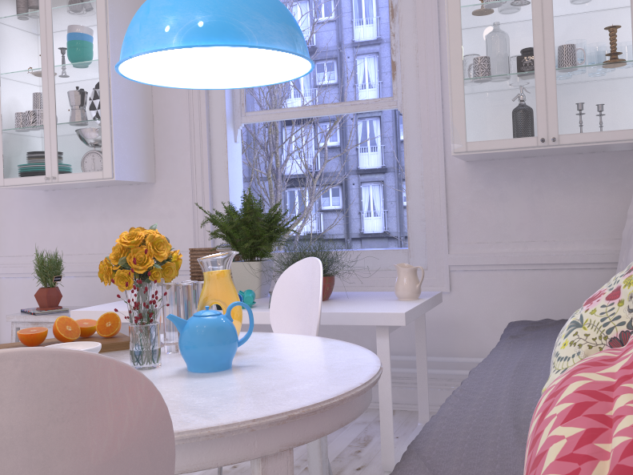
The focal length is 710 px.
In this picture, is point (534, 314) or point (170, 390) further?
point (534, 314)

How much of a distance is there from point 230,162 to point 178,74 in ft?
5.90

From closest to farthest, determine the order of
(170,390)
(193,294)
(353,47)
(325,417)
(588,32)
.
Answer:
(325,417), (170,390), (193,294), (588,32), (353,47)

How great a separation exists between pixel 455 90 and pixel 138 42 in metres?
1.70

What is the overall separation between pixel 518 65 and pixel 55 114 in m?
2.47

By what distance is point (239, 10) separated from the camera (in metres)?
1.80

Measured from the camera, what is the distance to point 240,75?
229cm

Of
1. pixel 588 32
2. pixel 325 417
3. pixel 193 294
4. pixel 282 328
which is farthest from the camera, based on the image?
pixel 588 32

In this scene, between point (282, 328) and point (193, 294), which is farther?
point (282, 328)

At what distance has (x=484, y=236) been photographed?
350cm

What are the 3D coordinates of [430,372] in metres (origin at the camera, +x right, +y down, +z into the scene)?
(0.56, 0.67, 3.55)

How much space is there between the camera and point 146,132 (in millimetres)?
4070

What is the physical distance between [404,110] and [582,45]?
0.98 meters

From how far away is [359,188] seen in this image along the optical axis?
7200mm

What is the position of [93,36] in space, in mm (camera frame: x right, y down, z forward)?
(-1206, -1085, 3797)

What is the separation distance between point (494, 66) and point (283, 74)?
1.24 m

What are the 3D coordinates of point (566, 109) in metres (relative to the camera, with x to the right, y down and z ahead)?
(1.05, -0.54, 2.98)

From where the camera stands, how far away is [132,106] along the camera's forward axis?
395cm

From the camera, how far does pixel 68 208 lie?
4.38 metres

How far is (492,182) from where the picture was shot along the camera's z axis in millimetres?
3478

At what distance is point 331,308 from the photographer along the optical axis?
9.24ft

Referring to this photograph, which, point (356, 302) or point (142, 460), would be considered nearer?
point (142, 460)

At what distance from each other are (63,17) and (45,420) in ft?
11.7
